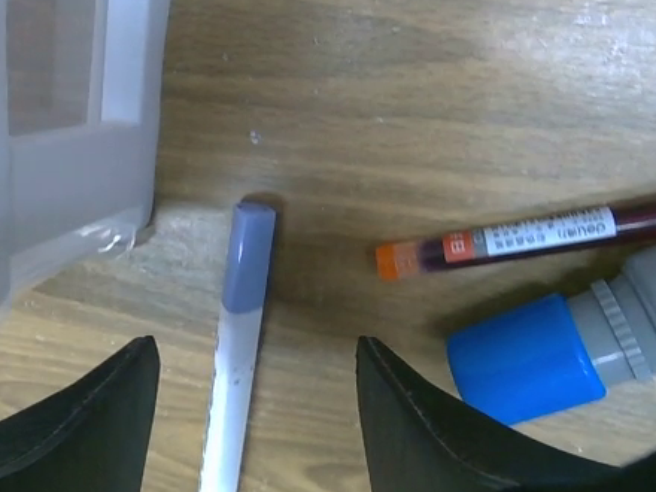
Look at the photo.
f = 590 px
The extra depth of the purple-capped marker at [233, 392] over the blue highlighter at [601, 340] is 4cm.
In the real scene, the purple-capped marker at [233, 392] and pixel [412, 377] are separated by 8cm, point to point.
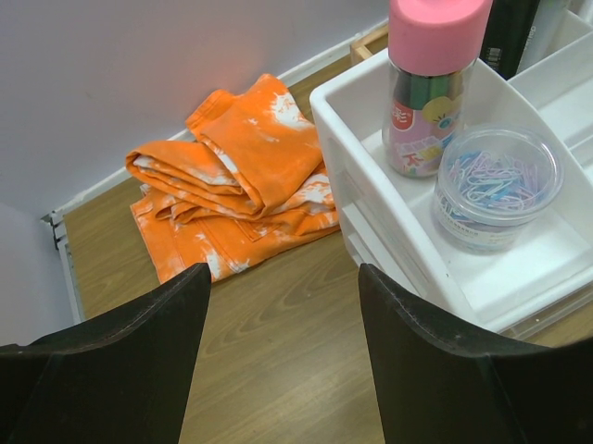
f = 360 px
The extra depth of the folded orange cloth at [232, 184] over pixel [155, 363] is 36cm.
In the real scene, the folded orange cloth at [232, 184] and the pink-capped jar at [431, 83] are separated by 32cm, point to point.
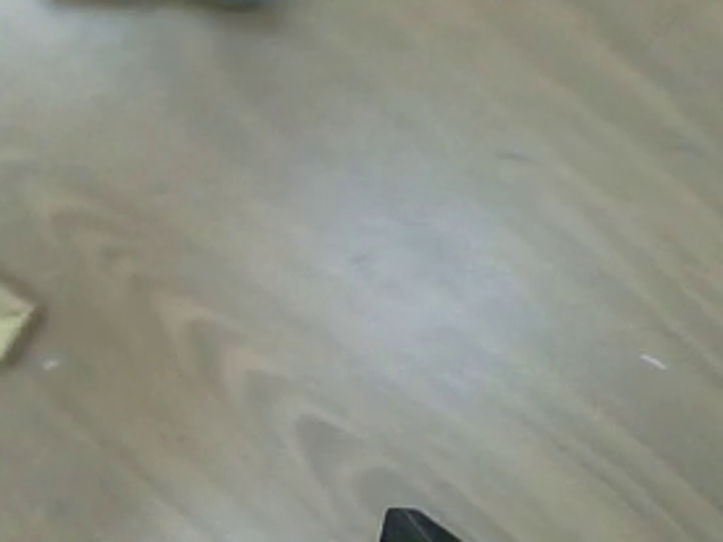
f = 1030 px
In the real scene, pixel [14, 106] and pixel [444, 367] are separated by 14cm, point to point.
